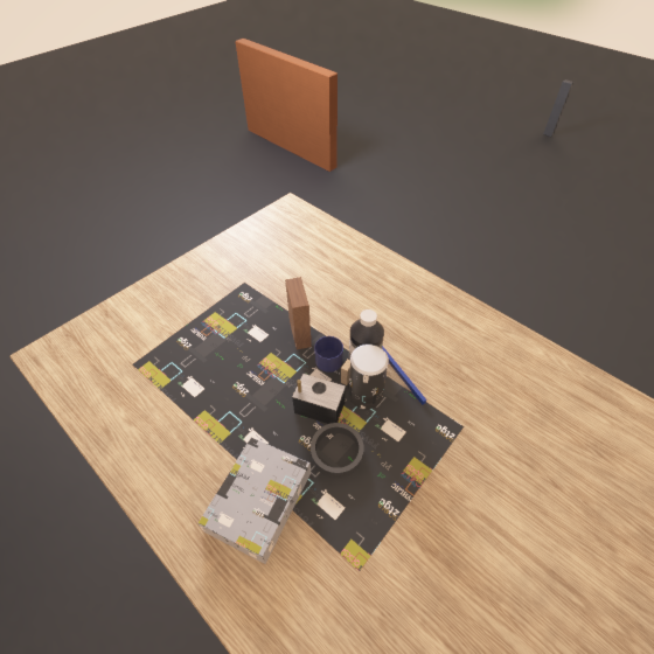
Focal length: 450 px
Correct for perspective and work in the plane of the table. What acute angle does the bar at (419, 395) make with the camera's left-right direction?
About 61 degrees.
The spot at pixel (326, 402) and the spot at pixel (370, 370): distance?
About 4 in.
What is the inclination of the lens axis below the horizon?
About 50 degrees.
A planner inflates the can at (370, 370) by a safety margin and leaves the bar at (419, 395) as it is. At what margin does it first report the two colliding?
About 2 in.
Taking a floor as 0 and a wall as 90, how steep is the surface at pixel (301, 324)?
About 90 degrees.
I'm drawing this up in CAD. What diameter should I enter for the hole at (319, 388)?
About 1 in.
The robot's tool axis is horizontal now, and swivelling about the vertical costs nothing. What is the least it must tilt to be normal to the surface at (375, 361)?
About 90 degrees.
